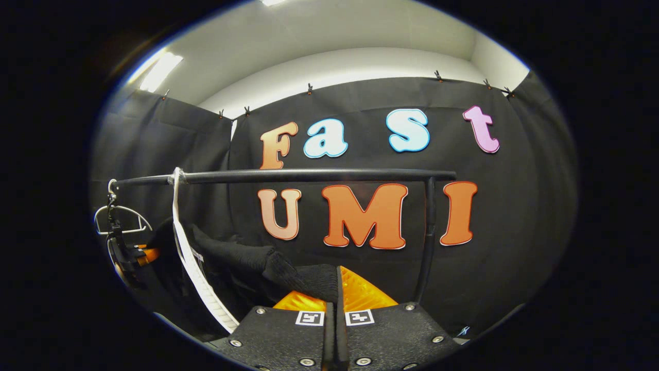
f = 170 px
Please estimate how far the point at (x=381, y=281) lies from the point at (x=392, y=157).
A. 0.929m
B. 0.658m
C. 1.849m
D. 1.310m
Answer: B
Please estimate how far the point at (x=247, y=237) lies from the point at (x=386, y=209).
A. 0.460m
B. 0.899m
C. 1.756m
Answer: B
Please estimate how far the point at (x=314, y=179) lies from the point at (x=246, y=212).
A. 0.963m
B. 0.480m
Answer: A
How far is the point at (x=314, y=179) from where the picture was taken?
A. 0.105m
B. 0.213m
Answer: B
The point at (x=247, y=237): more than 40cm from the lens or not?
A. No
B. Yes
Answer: B
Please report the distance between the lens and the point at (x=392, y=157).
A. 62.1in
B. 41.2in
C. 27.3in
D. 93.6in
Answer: C
